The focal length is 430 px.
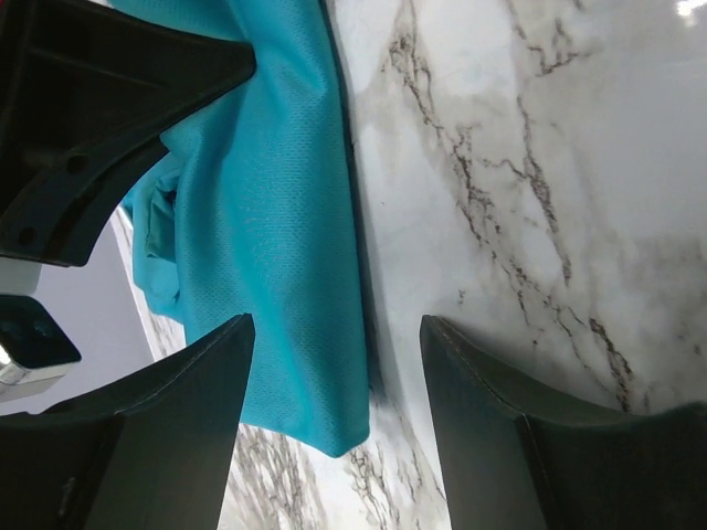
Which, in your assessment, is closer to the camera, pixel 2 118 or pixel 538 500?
pixel 538 500

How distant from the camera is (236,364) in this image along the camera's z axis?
0.128 m

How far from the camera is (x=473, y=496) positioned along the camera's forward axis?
0.291 ft

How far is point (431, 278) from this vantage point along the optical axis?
0.480 feet

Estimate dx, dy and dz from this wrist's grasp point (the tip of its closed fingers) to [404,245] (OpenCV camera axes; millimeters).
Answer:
(23, -27, 3)

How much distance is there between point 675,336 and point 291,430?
0.137m

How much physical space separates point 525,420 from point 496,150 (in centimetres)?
7.5

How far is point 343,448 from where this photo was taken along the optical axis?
0.164 metres

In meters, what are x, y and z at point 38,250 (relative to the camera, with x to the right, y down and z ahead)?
(-0.126, -0.008, 0.169)

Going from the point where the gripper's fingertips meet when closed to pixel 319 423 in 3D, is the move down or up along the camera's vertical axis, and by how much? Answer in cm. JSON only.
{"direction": "down", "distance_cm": 3.9}

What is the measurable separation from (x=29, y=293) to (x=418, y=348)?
182 mm

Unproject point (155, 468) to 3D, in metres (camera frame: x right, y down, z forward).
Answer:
(-0.036, 0.036, 0.077)

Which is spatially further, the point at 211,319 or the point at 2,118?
the point at 211,319

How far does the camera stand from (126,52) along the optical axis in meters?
0.171

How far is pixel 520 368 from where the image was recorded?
128mm

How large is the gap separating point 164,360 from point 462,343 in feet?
0.245

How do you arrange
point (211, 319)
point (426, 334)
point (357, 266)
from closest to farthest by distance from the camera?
1. point (426, 334)
2. point (357, 266)
3. point (211, 319)

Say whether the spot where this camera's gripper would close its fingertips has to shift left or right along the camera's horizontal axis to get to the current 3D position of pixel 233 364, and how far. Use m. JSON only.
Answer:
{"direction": "left", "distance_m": 0.029}

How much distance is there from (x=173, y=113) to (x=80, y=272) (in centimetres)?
55.5

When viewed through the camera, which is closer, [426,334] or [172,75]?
[426,334]

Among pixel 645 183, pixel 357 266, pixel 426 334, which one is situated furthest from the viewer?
pixel 357 266

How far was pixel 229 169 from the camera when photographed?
18.0cm

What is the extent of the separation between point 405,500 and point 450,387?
11.9 centimetres

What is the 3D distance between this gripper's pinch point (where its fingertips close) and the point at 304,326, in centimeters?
1.6

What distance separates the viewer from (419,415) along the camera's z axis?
0.570 ft

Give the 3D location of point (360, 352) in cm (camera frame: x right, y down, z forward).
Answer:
(0.2, 3.2, 16.9)

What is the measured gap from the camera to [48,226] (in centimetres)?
16.8
